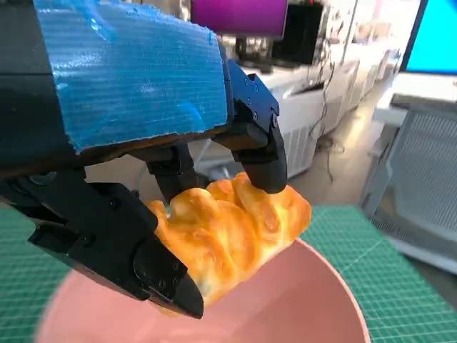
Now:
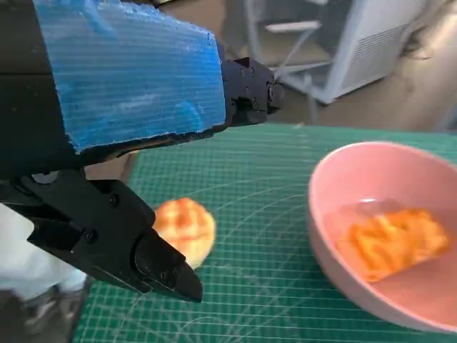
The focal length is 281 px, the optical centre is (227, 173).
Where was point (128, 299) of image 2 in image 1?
out of view
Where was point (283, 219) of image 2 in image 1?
hidden
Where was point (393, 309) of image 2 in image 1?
out of view
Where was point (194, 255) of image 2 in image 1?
out of view
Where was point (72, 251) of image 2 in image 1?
on the gripper
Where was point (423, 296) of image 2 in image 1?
out of view
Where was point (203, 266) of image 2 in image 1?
out of view
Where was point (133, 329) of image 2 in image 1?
out of view
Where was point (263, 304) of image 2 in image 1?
out of view
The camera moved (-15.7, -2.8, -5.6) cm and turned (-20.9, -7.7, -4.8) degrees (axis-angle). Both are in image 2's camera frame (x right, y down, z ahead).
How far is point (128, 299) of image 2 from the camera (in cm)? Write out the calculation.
Match in image 1: out of view, so can't triangulate
Depth ~ 27.8 cm
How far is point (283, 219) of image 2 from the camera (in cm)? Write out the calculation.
Match in image 1: hidden, so can't triangulate
Depth ~ 35.2 cm
